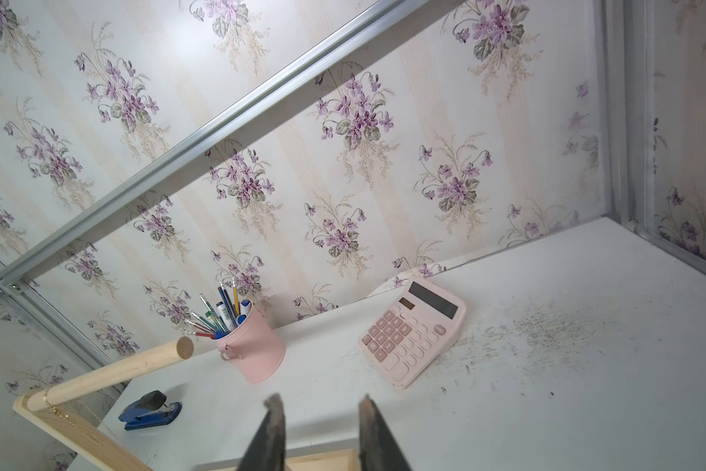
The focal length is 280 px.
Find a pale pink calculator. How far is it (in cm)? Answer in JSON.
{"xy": [417, 329], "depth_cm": 42.0}
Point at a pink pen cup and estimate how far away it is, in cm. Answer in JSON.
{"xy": [250, 348], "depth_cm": 50.4}
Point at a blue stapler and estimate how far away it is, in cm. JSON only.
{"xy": [146, 413], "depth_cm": 57.5}
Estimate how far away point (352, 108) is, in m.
0.467
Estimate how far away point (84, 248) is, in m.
0.640
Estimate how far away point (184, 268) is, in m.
0.635
